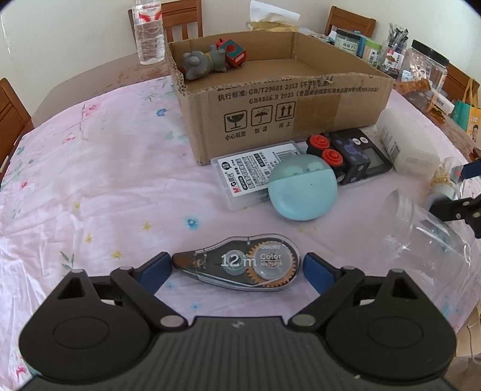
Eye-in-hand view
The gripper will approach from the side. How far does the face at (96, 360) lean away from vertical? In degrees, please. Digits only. 48
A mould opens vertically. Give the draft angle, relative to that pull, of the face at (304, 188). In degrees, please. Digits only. 57
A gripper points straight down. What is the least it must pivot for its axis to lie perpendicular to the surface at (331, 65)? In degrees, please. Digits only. 88
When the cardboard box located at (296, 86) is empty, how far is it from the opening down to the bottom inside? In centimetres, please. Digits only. 6
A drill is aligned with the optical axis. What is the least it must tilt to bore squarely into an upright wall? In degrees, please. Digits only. 52
